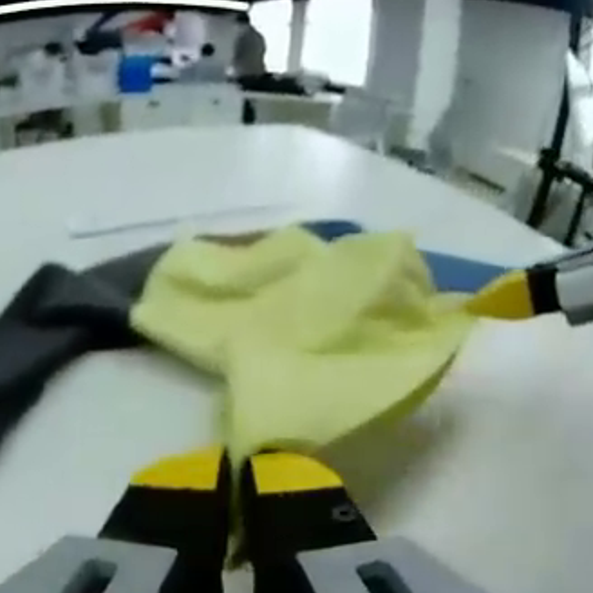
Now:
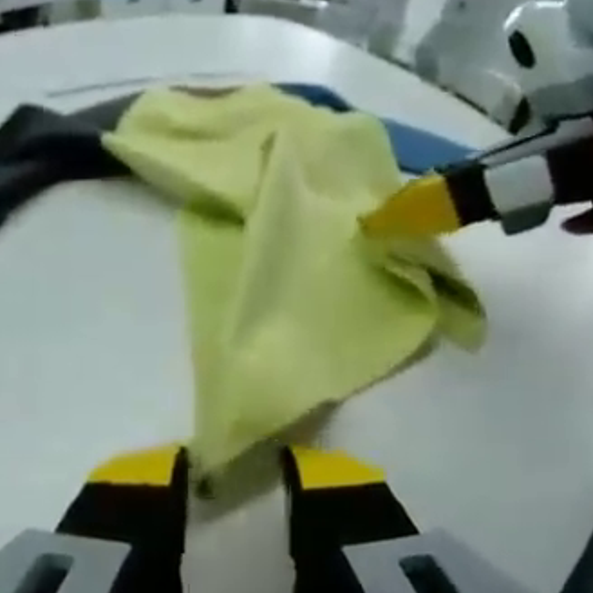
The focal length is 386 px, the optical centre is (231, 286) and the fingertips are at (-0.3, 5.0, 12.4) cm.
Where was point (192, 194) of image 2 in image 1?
[223, 369]
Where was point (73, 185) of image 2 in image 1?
[102, 356]
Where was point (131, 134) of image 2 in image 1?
[158, 299]
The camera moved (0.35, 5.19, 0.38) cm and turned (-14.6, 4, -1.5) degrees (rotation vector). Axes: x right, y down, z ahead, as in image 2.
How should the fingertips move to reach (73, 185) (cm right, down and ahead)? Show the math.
Same point in image 1: (102, 356)
Lens distortion: too large to triangulate
Depth ≈ 23.8 cm
Right of the camera ≈ -10.7 cm
Down from the camera ≈ -6.8 cm
From the fingertips = (right, down, depth) - fingertips = (-10.7, -6.8, 23.8) - (-0.3, 5.0, 12.4) = (-10.4, -11.8, 11.4) cm
Between the fingers? no
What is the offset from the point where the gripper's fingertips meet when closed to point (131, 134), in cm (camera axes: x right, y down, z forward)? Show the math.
Same point in image 1: (158, 299)
Lens distortion: too large to triangulate
Depth ≈ 28.0 cm
Right of the camera ≈ -7.9 cm
Down from the camera ≈ -12.0 cm
From the fingertips = (right, down, depth) - fingertips = (-7.9, -12.0, 28.0) - (-0.3, 5.0, 12.4) = (-7.6, -17.0, 15.6) cm
Between the fingers? no
